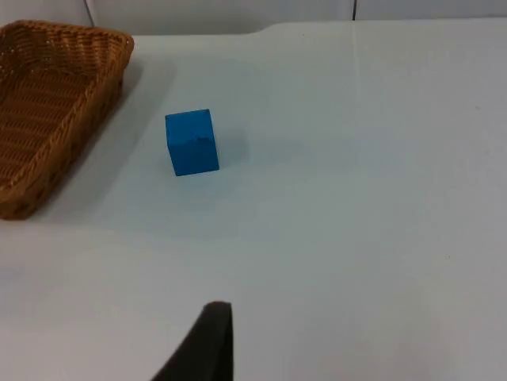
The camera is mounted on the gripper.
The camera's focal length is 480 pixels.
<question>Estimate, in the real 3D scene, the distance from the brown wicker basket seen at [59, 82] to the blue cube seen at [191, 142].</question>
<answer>about 0.255 metres</answer>
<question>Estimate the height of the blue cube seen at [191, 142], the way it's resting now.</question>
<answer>about 0.049 metres</answer>
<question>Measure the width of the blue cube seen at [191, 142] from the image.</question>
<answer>about 0.048 metres</answer>
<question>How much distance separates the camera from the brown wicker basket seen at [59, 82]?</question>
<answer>about 0.641 metres</answer>
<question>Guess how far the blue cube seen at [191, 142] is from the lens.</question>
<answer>about 0.501 metres</answer>
